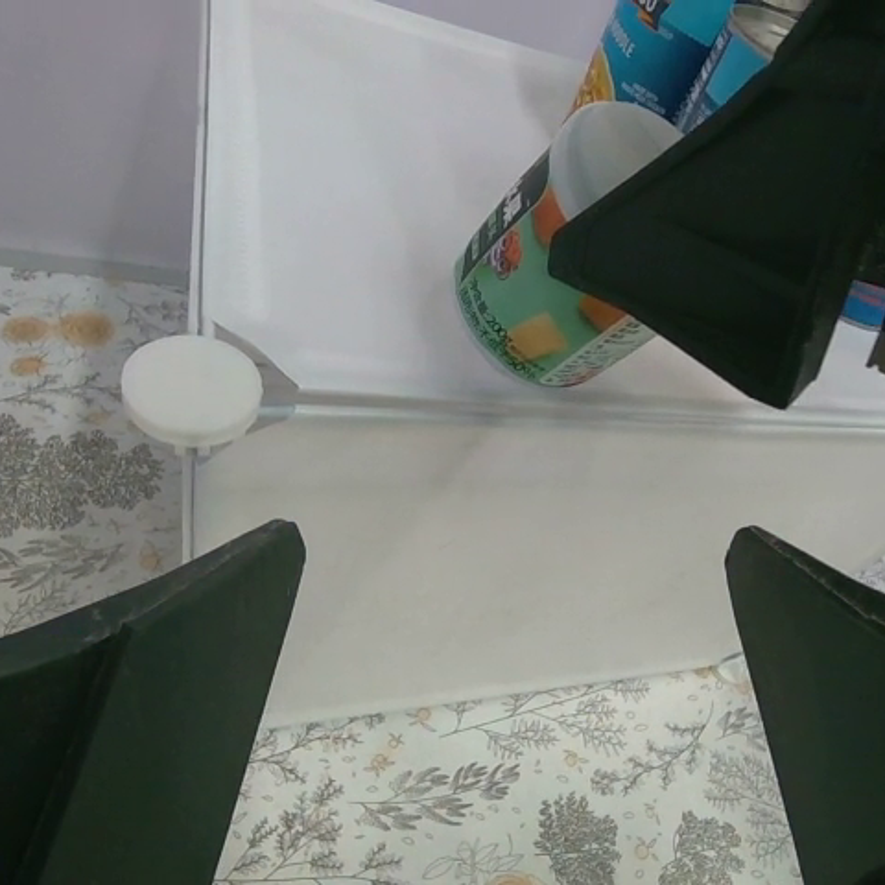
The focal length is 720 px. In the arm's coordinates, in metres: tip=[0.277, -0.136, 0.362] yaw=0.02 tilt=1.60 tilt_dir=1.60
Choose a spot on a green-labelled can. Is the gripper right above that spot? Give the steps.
Green-labelled can: pixel (539, 275)
Where the gripper would land: (294, 877)
Error right in the picture ≈ 0.007 m
Error up in the picture ≈ 0.092 m
Picture right, in the arm's axes = (cos(yaw), sin(yaw)) = (cos(0.02), sin(0.02)) = (1.000, 0.020)
Picture up, in the arm's axes = (-sin(yaw), cos(yaw)) = (-0.020, 1.000)
Move = error right × picture right + error up × picture up = 0.007 × (1.000, 0.020) + 0.092 × (-0.020, 1.000) = (0.005, 0.092) m
Target = tip + move = (0.277, -0.136) + (0.005, 0.092) = (0.282, -0.044) m
Length of the move = √(0.005² + 0.092²) = 0.092 m
Lined up (within 0.02 m)? 0.092 ≥ 0.02, so no
